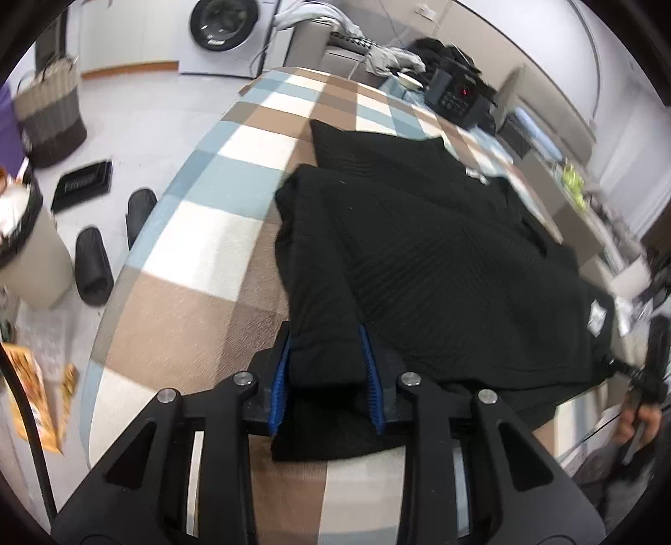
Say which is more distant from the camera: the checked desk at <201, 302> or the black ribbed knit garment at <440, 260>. black ribbed knit garment
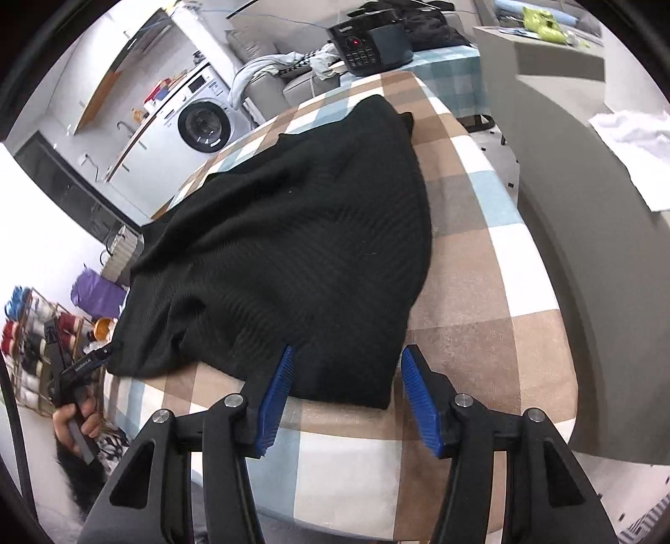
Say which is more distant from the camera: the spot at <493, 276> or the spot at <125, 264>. spot at <125, 264>
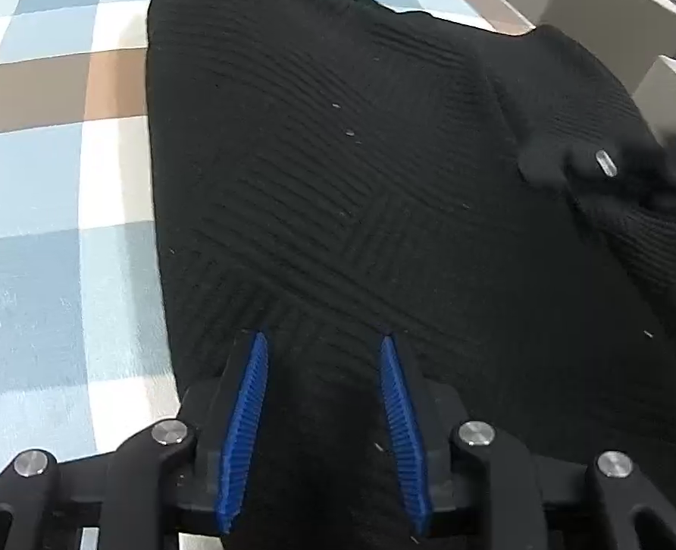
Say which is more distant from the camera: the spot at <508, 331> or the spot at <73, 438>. spot at <508, 331>
